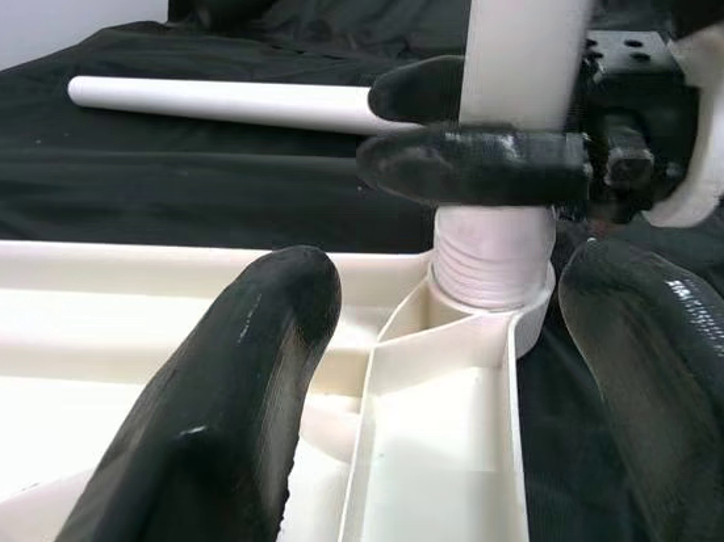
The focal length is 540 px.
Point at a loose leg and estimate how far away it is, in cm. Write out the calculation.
Position in the image: (213, 100)
Endpoints: (242, 123), (244, 83)
Size in the image = √((244 - 242)² + (123 - 83)²) = 40 px
Physical size ≈ 2.5 cm
Depth = focal length · physical size / size in the image = 540 · 2.5 / 40 = 33.8 cm
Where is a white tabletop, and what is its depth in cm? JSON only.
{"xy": [426, 452], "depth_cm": 17.8}
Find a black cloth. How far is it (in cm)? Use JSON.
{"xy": [174, 189], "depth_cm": 29.8}
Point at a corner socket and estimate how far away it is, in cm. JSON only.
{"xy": [484, 320], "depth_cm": 20.0}
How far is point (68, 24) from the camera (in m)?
0.48
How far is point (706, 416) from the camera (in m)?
0.06
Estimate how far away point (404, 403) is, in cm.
19.2
